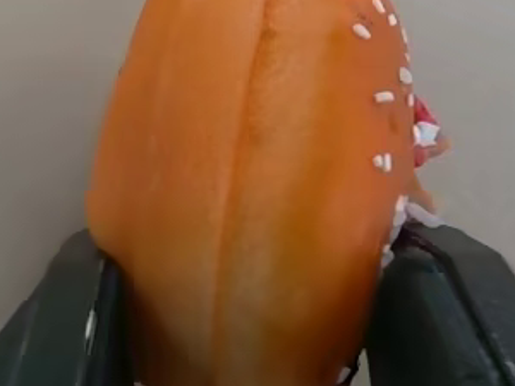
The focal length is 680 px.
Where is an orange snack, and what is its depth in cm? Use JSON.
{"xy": [253, 180], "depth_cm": 6.9}
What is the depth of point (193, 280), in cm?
7.1
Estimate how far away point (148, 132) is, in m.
0.076
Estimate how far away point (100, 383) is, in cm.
6.4
